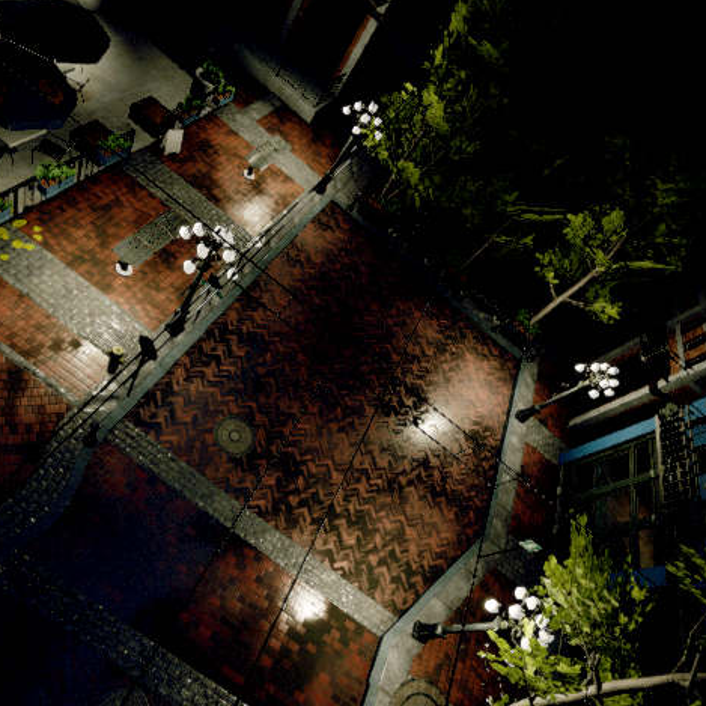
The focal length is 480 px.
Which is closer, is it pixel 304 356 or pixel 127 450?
pixel 127 450

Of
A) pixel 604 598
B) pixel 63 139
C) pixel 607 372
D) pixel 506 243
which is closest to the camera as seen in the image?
pixel 604 598

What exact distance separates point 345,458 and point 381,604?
3.61 m

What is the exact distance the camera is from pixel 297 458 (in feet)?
39.6

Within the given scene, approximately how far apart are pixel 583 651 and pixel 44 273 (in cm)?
1277

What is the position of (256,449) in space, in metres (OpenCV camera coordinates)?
(-2.39, 2.38, 11.58)

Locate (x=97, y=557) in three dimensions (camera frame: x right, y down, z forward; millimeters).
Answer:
(-4868, 3890, 8651)

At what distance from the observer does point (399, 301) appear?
57.4 ft

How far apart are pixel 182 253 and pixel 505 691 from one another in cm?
1398

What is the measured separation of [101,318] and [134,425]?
2728mm

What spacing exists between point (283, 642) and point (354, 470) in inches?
176

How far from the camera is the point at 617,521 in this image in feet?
46.6

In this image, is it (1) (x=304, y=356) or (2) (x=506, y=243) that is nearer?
(1) (x=304, y=356)

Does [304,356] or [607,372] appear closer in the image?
[304,356]

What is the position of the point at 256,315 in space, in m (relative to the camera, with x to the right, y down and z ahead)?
(-2.80, -1.06, 13.67)

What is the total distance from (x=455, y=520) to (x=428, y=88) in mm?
12416

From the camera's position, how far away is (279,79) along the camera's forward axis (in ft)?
63.8

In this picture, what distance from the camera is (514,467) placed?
16113 mm

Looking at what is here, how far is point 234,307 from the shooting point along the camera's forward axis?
43.9 feet

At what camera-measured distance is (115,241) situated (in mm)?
12202

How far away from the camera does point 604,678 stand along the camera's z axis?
8.67m

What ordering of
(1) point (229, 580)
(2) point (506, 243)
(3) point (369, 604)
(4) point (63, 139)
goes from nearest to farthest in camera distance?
1. (1) point (229, 580)
2. (3) point (369, 604)
3. (4) point (63, 139)
4. (2) point (506, 243)

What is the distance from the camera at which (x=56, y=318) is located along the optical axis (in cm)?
1035
